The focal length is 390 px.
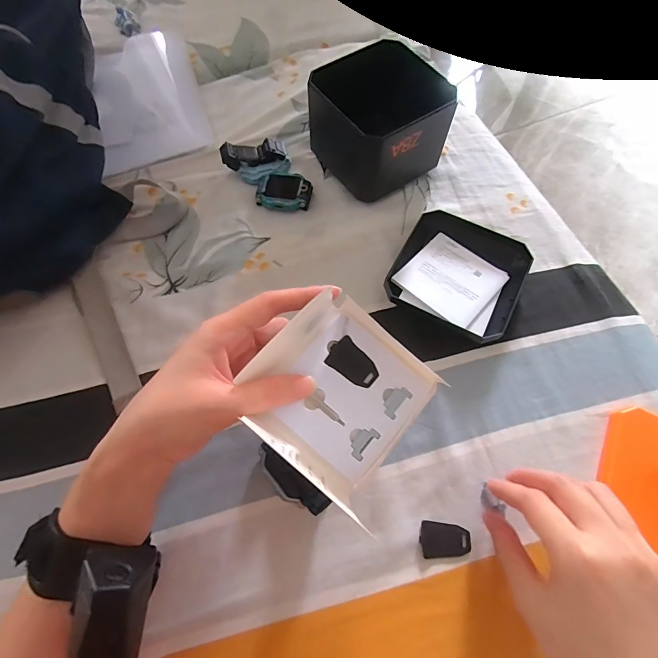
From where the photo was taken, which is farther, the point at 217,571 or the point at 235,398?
the point at 217,571

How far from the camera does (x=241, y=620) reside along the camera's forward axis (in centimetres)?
25.5

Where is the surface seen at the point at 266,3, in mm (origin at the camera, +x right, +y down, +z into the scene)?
(-88, -461, 549)

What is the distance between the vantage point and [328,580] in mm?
262

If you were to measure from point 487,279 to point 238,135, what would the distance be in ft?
1.007

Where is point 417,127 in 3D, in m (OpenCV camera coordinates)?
(0.076, -0.173, 0.331)

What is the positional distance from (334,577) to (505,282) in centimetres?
27.4

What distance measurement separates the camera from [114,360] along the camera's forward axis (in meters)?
0.336

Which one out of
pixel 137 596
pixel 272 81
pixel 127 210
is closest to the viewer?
pixel 137 596

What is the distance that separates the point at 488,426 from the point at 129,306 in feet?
1.061

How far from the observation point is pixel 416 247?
0.363 metres

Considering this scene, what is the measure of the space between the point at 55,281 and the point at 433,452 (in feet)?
1.151

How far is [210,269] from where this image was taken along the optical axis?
0.363 m

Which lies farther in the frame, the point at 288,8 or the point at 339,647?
the point at 288,8

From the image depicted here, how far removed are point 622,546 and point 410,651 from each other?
14.9 cm

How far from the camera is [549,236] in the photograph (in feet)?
1.239

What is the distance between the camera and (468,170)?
409 mm

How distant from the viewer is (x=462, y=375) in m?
0.313

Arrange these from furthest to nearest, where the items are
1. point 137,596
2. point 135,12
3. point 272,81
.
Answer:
point 135,12 → point 272,81 → point 137,596

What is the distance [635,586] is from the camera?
0.588ft

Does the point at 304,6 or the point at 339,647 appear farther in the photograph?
the point at 304,6

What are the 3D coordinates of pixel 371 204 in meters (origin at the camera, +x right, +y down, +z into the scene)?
(0.043, -0.125, 0.387)

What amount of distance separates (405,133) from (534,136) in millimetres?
798
